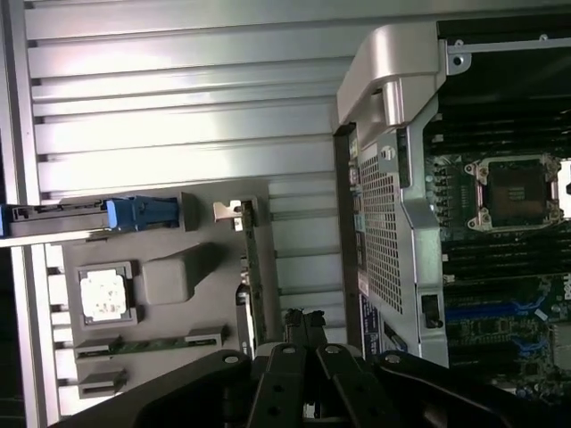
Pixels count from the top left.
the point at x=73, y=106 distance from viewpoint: 0.367 m
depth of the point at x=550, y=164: 0.350 m
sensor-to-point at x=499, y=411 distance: 0.077 m
